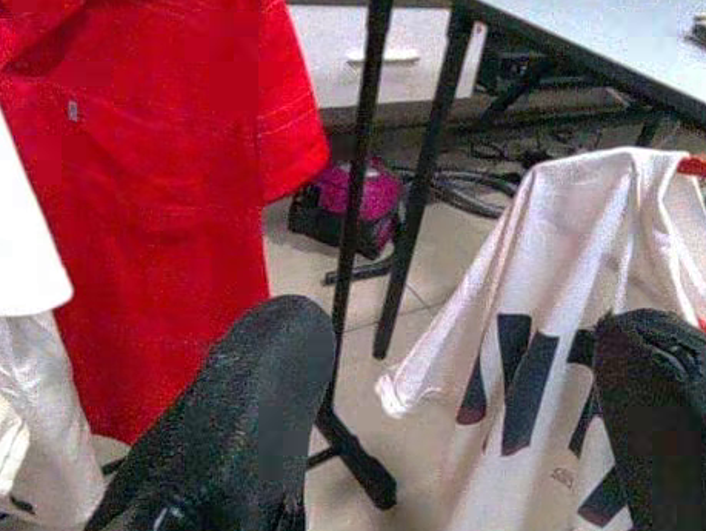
**Question:** Estimate the camera's range to point column 474, row 267. I need it in centimetres. Return JSON.
**Answer:** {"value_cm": 43}

**Question:** Give me the depth of point column 472, row 320. I need it in centimetres. Return JSON.
**Answer:** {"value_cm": 45}

**Question:** Compare the depth of point column 392, row 514 and point column 48, row 280; which is closer to the camera? Return JSON.
**Answer:** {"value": "point column 48, row 280"}

**Question:** At what distance from the camera does point column 259, row 317 appear in centimetres? Return JSON.
**Answer:** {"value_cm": 9}

**Question:** Could you estimate how much farther point column 33, row 320 is from the camera than point column 589, row 474 in centimetres? Return JSON.
**Answer:** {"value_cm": 14}

